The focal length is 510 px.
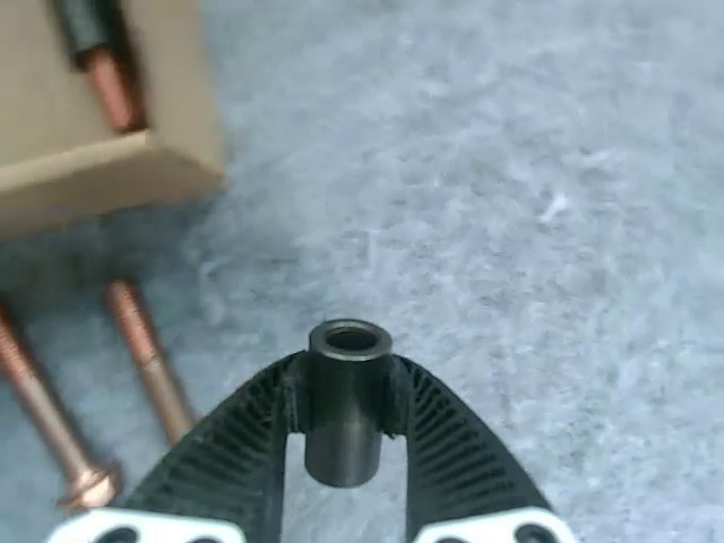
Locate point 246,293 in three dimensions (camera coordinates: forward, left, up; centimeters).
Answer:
(16.4, 4.1, -0.7)

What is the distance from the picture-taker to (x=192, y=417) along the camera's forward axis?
0.164 metres

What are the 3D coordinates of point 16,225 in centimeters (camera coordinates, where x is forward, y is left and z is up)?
(15.0, 10.5, 1.4)

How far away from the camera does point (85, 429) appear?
0.167 m

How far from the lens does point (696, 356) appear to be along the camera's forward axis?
160mm

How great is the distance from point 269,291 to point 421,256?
50mm

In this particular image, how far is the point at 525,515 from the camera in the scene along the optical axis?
7.8cm

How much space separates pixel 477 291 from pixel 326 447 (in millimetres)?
72

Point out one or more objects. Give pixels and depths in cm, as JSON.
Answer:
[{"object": "black sleeve", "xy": [342, 419], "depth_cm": 11.2}]

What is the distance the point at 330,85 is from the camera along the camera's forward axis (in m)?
0.161

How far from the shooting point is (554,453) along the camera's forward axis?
6.38 inches

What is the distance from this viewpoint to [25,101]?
0.536ft

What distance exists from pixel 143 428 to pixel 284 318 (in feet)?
0.193

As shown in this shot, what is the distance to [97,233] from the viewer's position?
165 millimetres

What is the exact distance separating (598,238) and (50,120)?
178mm
